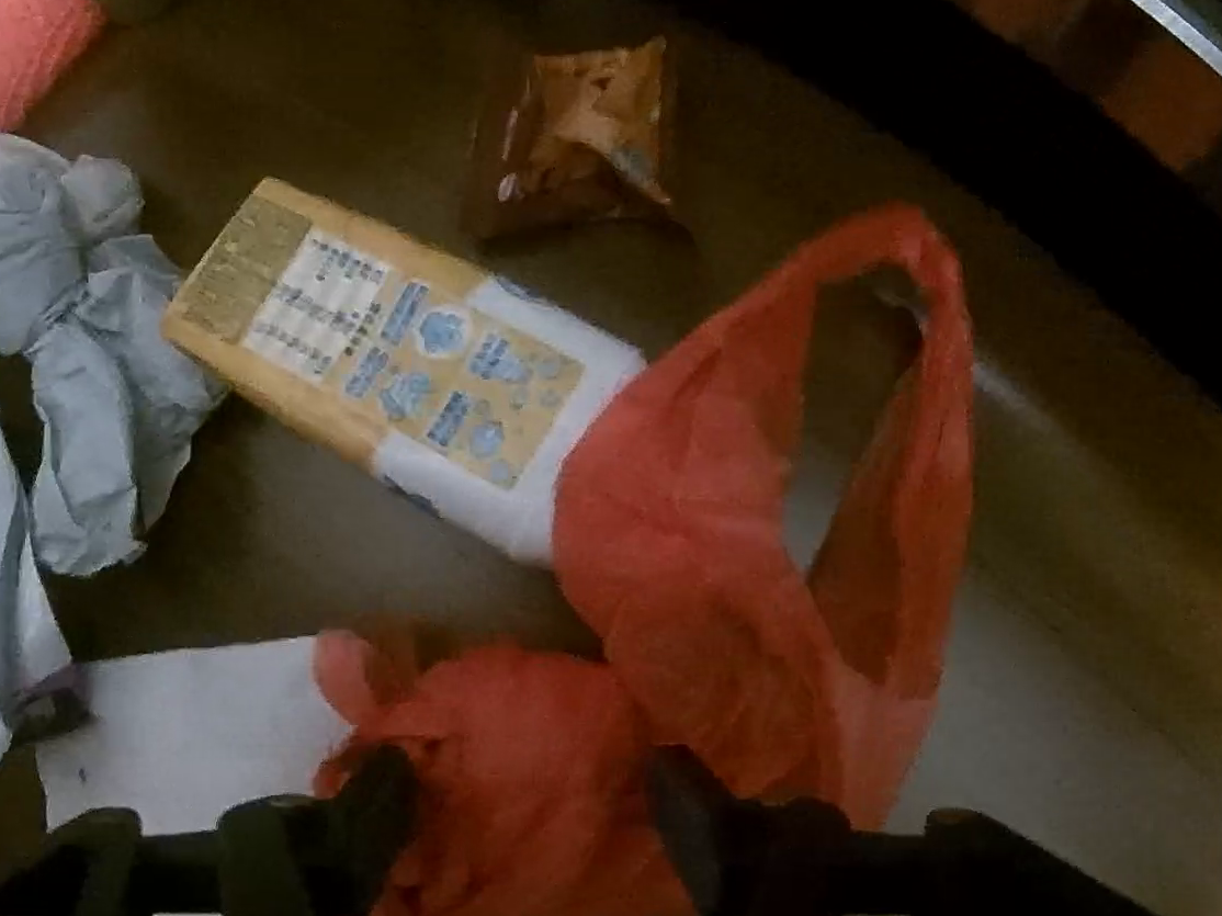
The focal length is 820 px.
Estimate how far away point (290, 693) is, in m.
0.211
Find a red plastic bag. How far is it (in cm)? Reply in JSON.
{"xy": [731, 614], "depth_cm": 13.4}
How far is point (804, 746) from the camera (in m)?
0.132
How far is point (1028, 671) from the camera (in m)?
0.184
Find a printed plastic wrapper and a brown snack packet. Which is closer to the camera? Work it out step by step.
Printed plastic wrapper: at (451, 382), depth ≈ 16.7 cm
Brown snack packet: at (573, 134), depth ≈ 19.0 cm
Compare the depths: 16.7 < 19.0
Closer to the camera: printed plastic wrapper
